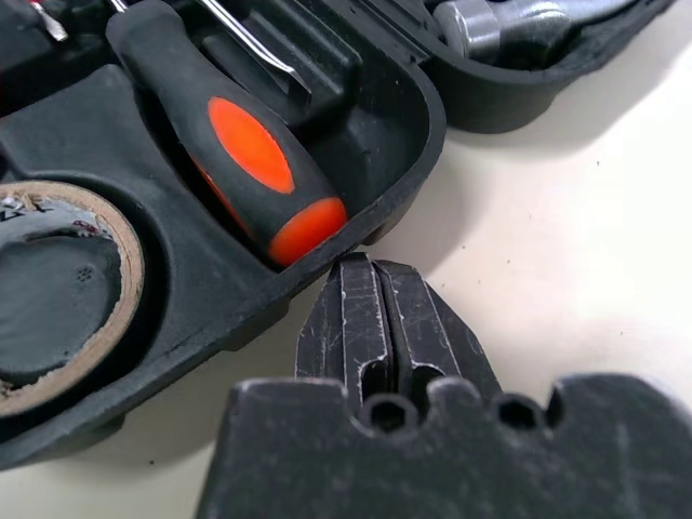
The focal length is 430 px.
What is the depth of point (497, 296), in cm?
11.4
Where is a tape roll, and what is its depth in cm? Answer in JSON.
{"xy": [54, 208], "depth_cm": 9.8}
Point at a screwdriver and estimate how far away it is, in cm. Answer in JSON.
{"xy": [253, 162], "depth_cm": 10.7}
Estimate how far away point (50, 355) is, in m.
0.09
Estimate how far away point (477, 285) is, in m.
0.12
